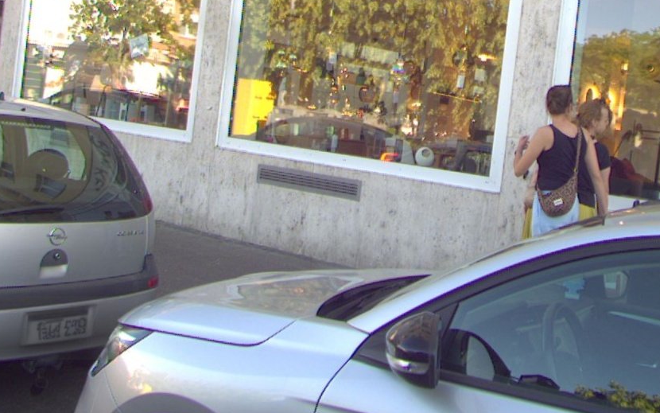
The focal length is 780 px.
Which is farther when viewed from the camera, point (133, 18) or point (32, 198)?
point (133, 18)

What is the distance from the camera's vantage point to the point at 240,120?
8.51 meters

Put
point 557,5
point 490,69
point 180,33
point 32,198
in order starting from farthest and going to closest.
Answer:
point 490,69 > point 180,33 > point 557,5 > point 32,198

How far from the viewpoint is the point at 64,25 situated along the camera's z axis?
10.9 meters

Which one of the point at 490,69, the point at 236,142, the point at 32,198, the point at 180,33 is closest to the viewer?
the point at 32,198

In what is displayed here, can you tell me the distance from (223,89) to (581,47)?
3.76m

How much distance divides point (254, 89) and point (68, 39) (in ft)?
12.2

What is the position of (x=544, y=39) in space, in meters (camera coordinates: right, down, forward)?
(1.76, -1.32, 6.23)

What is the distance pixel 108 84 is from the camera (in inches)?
371

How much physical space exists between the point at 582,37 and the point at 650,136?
514 centimetres

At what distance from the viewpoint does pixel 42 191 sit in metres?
3.77

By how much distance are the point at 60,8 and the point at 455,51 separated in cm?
577

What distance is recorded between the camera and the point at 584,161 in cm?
488

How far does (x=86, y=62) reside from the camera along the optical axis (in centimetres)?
1035

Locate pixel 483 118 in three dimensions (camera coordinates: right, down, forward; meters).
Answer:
(4.83, -2.67, 24.24)

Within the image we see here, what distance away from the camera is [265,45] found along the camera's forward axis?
8626mm

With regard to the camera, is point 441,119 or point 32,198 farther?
point 441,119

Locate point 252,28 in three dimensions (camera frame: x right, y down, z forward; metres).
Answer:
(-0.83, -1.86, 8.47)

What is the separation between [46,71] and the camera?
10.6 meters

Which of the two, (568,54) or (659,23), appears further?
(659,23)

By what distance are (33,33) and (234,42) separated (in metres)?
3.59

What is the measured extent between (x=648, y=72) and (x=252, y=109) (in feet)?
19.5

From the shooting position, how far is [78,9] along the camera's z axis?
36.0ft
